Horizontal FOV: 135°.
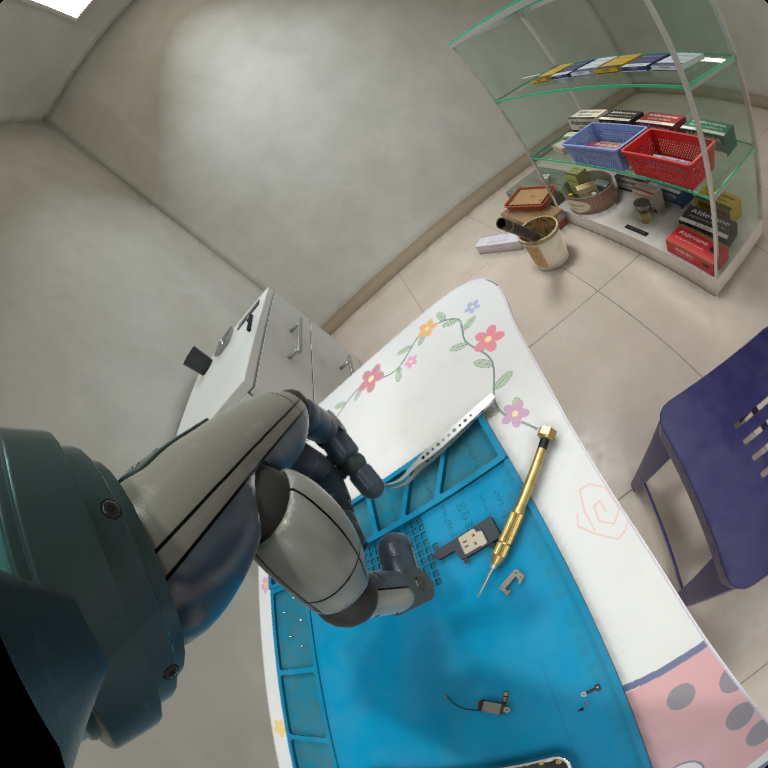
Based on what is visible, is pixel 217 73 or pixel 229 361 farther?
pixel 217 73

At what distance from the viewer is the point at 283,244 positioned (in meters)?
1.779

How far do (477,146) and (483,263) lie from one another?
2.936ft

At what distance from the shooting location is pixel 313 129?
1391mm

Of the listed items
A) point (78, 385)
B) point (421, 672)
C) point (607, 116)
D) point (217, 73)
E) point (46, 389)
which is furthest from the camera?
point (217, 73)

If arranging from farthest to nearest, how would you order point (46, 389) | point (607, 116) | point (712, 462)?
point (607, 116) > point (46, 389) > point (712, 462)

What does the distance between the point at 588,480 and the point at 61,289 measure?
4.293 ft

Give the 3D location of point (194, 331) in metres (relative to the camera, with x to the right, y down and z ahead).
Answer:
(-0.761, -0.211, 1.146)

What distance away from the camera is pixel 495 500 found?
0.210 meters

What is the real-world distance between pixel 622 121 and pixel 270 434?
4.559 ft

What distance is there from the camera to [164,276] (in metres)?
1.167

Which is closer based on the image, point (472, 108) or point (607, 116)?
point (607, 116)

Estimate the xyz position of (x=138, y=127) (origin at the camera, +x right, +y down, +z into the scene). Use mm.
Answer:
(-1412, -1475, 1067)

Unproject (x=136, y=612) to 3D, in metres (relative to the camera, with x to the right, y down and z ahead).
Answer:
(-0.037, 0.034, 0.030)

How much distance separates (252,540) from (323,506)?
23 millimetres

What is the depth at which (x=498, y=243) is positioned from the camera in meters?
1.390

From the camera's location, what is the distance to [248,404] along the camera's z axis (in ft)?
0.328

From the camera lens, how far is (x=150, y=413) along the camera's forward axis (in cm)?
76.1

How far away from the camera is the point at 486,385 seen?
0.901 feet

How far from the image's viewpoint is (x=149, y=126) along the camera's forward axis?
3.580 ft

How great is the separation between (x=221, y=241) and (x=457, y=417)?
6.397 ft

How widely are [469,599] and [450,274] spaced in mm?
1642
